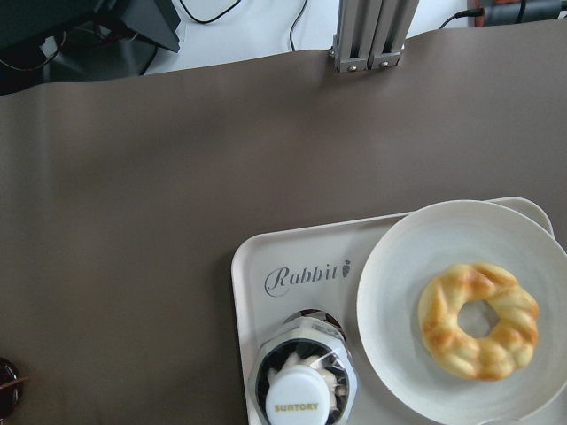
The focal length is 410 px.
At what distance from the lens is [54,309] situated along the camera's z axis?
1.391 feet

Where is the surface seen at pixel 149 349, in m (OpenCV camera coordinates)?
(-0.135, 0.138, 0.410)

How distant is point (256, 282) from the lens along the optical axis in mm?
409

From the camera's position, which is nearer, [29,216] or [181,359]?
[181,359]

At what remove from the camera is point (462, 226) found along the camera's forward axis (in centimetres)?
39.3

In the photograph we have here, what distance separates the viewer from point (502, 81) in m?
0.422

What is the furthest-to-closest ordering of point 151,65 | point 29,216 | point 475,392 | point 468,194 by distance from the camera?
point 151,65 → point 29,216 → point 468,194 → point 475,392

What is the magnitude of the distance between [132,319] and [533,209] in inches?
16.18

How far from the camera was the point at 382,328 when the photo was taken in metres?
0.389

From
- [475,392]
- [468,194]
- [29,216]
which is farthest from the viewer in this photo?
[29,216]

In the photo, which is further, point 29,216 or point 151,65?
point 151,65

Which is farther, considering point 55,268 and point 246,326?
point 55,268

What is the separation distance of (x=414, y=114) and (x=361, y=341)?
0.235 metres

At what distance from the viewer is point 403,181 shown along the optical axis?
1.361ft

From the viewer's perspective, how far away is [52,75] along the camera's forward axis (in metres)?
0.532

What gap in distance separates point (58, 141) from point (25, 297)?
0.170 m

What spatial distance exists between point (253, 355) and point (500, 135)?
0.330 meters

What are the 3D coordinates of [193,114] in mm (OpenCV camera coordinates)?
(-99, -105, 444)

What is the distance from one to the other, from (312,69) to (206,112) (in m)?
0.123

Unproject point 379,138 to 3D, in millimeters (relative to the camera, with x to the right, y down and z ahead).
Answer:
(98, -75, 423)

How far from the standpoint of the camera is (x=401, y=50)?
42.8 cm

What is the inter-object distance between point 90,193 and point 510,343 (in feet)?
1.425

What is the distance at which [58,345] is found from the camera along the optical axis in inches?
16.45
